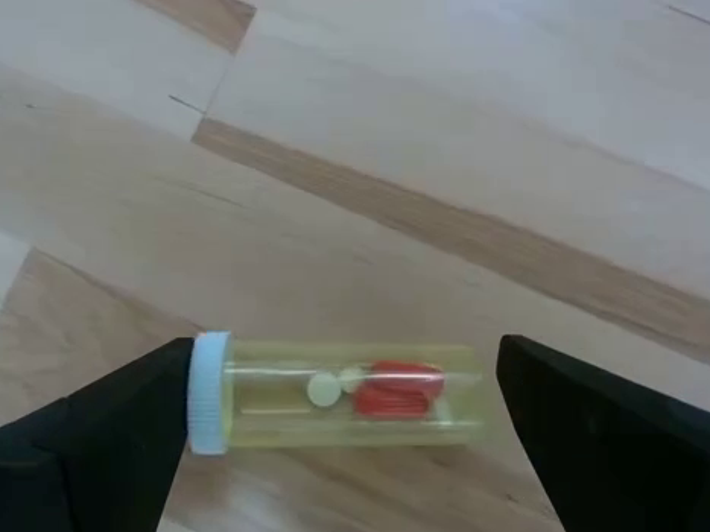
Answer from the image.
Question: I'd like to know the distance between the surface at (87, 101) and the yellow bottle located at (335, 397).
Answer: Best guess: 4.2 in.

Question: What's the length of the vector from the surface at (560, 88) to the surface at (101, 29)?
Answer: roughly 5.1 in

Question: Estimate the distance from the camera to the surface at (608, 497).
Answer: Maybe 3.0 in.

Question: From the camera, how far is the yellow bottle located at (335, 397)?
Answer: Somewhere near 4.4 in.

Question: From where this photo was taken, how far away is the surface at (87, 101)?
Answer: I'd say 5.2 in.

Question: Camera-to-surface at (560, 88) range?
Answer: Roughly 5.5 in.

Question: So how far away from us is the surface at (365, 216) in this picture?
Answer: About 5.2 in from the camera.

